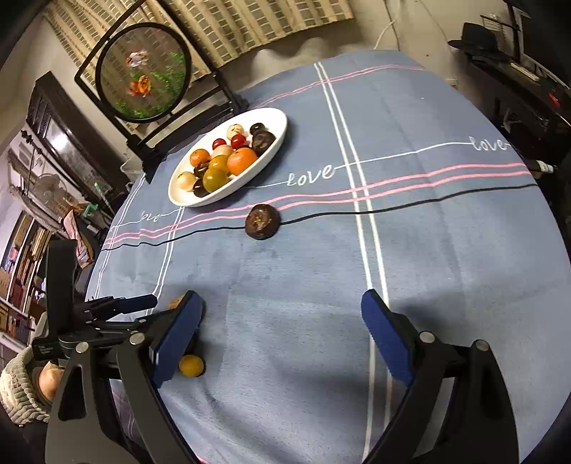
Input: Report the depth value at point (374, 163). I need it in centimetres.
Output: 23.1 cm
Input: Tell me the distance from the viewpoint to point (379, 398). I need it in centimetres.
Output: 11.7 cm
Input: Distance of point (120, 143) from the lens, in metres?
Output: 1.240 m
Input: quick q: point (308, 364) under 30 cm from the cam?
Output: yes
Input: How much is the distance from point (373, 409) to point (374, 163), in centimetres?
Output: 24.6 cm
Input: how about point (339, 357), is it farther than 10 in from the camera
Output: no
